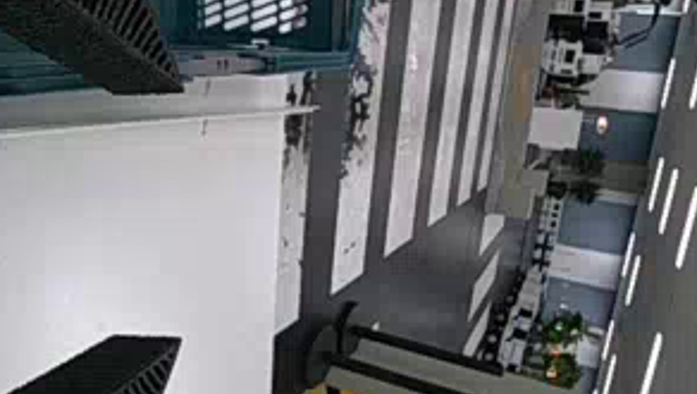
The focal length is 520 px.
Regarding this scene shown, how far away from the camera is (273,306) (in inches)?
26.27

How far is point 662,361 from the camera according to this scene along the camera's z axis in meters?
7.21

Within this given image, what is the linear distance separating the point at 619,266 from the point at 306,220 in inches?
496.45

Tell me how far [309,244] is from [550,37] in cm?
748.2

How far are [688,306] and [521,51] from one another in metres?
3.97

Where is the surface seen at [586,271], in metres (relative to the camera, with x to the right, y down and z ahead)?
(6.084, 1.899, 13.026)

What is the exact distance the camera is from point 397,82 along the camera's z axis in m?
3.01

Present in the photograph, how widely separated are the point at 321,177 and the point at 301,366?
36.97 inches

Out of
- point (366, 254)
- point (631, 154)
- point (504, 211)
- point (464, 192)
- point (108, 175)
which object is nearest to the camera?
point (108, 175)

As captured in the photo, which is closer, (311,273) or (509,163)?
(311,273)

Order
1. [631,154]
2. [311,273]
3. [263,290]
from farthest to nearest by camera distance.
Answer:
[631,154]
[311,273]
[263,290]

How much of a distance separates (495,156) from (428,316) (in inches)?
99.90

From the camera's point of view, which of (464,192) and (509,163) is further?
(509,163)

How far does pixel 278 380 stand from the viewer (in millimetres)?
2325

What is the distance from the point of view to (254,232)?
1.979ft

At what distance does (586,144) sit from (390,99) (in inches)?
454.13

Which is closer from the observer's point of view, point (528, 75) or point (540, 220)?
point (528, 75)

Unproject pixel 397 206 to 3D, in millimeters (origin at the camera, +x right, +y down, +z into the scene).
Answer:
(322, 64, 3406)

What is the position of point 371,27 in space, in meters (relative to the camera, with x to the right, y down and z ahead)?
(0.111, -0.827, 2.550)

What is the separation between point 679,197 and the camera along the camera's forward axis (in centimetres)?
855.6

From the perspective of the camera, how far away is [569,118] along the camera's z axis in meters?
8.13

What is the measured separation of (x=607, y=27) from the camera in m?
8.54

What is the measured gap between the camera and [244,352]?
62.7 cm
